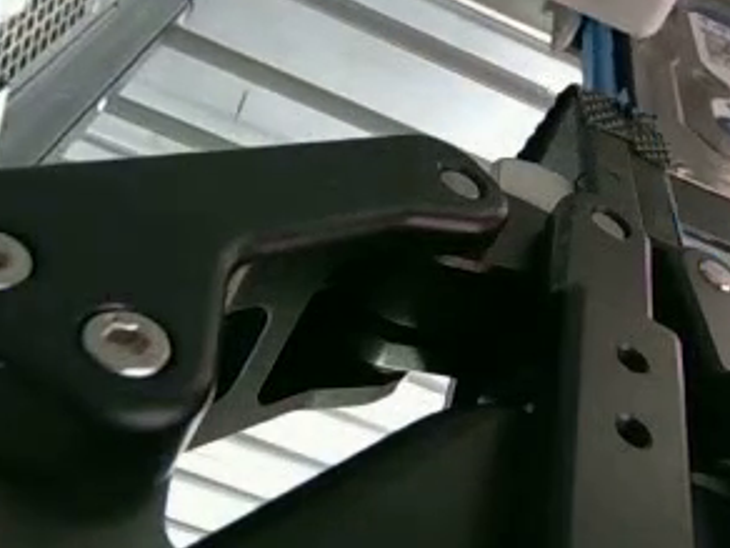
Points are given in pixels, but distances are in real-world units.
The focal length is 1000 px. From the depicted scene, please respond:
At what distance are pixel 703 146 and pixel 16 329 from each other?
0.636 feet

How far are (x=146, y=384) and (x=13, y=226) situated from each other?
0.73 inches

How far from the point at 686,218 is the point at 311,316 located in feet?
0.466

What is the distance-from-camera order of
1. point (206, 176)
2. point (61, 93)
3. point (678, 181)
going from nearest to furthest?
point (206, 176)
point (678, 181)
point (61, 93)

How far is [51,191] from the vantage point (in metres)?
0.087

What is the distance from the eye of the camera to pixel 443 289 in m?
0.107

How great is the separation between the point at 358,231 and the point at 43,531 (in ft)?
0.131

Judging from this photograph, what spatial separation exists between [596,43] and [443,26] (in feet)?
0.304

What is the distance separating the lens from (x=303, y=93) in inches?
15.79

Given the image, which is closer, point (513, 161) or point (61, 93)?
point (513, 161)

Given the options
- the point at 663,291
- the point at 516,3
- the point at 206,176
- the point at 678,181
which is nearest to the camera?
the point at 206,176

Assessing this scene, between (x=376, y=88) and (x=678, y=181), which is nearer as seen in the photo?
(x=678, y=181)

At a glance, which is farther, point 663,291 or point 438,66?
point 438,66

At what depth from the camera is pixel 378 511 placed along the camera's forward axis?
75 millimetres

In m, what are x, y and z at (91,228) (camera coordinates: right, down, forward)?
(-0.022, -0.004, 0.085)

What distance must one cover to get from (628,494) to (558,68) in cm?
31.8

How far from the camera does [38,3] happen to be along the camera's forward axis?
0.900 ft

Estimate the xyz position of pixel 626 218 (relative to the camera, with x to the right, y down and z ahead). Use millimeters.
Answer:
(32, -7, 121)

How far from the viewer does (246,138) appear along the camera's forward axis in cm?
41.9

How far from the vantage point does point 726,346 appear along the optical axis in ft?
0.349

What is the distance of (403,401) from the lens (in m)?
0.488

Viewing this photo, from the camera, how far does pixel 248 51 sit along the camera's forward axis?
1.296 ft

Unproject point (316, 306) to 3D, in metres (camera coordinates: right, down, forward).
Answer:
(-0.005, 0.003, 0.107)
